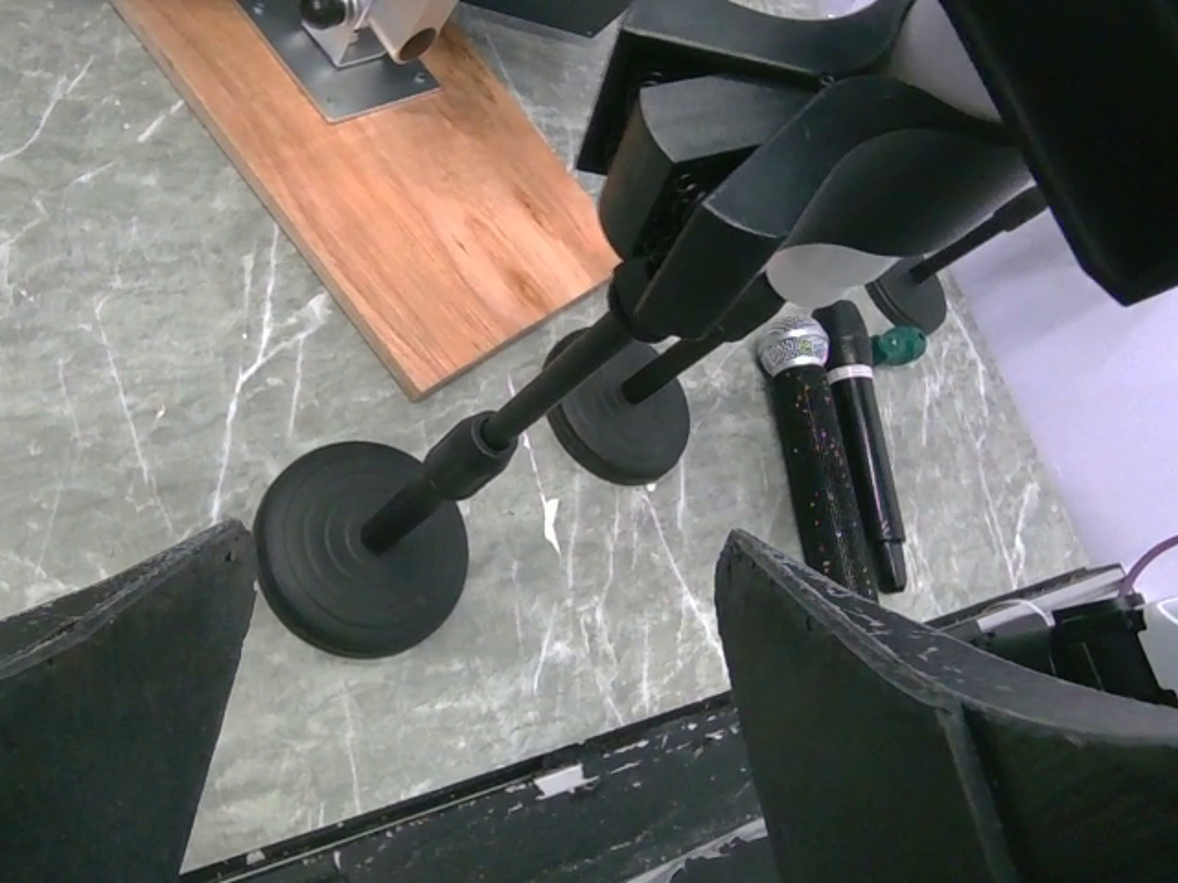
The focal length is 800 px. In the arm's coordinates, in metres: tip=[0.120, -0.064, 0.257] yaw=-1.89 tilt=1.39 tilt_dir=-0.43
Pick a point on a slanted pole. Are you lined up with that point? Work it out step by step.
Slanted pole: at (475, 451)
Going straight down, the gripper lands at: (214, 714)
Error right in the picture ~ 0.046 m
Error up in the picture ~ 0.073 m
Picture right, in the arm's axes = (cos(yaw), sin(yaw)) = (cos(-1.89), sin(-1.89)) = (-0.314, -0.949)
Picture up, in the arm's axes = (-sin(yaw), cos(yaw)) = (0.949, -0.314)
Move = error right * picture right + error up * picture up = 0.046 * (-0.314, -0.949) + 0.073 * (0.949, -0.314) = (0.055, -0.067) m
Target = tip + move = (0.120, -0.064) + (0.055, -0.067) = (0.175, -0.131) m
Distance to move = sqrt(0.055**2 + (-0.067)**2) = 0.087 m
Lined up (within 0.02 m)? 0.087 >= 0.02, so no
